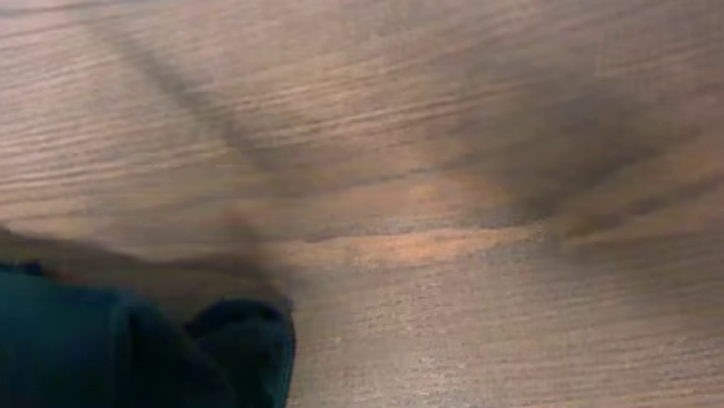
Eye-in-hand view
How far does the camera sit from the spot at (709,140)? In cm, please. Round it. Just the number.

29

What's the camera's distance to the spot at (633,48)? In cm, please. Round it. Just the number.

31

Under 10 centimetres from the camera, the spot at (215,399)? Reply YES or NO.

NO

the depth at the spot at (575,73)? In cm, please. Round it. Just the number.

31

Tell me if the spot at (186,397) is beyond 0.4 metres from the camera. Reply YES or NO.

NO

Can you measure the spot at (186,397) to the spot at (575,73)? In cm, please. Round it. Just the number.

24

